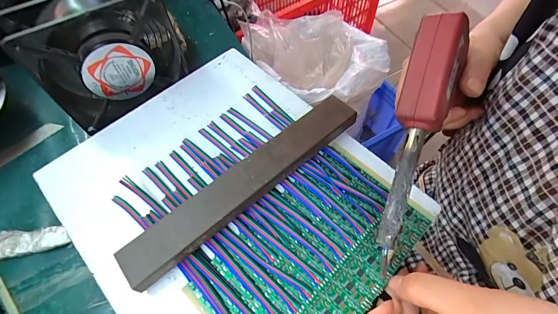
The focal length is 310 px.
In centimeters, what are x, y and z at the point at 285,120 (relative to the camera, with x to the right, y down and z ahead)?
(0.6, -3.3, 28.0)

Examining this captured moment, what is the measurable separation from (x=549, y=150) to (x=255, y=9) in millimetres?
933

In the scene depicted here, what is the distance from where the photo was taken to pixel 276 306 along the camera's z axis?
0.20m

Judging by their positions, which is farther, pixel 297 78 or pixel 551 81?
pixel 297 78

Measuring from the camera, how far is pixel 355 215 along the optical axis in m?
0.24

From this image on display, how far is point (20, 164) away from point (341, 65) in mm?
653

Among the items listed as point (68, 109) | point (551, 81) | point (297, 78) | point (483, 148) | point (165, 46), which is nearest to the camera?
point (551, 81)

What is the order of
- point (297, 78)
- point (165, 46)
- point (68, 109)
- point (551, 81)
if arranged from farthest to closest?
point (297, 78) > point (165, 46) > point (68, 109) > point (551, 81)

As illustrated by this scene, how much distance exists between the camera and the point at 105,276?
0.22m

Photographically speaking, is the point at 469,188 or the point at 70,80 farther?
the point at 70,80

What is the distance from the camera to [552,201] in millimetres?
185

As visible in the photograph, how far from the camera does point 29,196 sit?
28.7 cm

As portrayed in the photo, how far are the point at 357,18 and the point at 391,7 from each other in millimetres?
600

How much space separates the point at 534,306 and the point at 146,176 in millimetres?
263

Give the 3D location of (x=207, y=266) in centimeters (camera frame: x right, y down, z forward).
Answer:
(-5.0, 7.7, 21.7)

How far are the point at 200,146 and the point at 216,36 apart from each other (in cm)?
19.5

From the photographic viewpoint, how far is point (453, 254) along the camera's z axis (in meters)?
0.31

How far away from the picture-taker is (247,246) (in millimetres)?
225

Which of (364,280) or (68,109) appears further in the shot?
(68,109)

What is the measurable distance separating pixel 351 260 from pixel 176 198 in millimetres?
140

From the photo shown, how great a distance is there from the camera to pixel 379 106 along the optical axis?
1.10 m

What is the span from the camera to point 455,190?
0.26 metres

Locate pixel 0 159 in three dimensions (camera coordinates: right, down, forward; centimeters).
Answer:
(-27.8, 0.3, 30.9)
